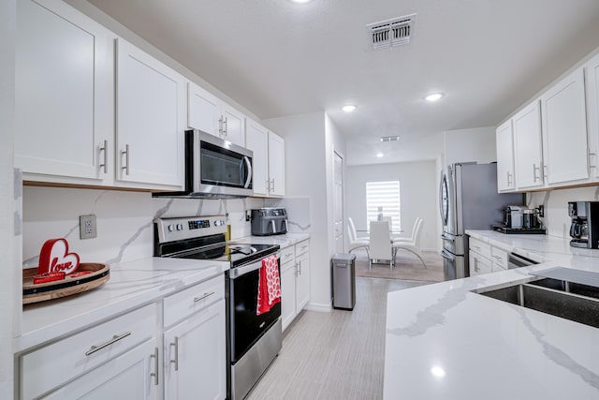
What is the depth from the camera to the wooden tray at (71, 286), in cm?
97.1
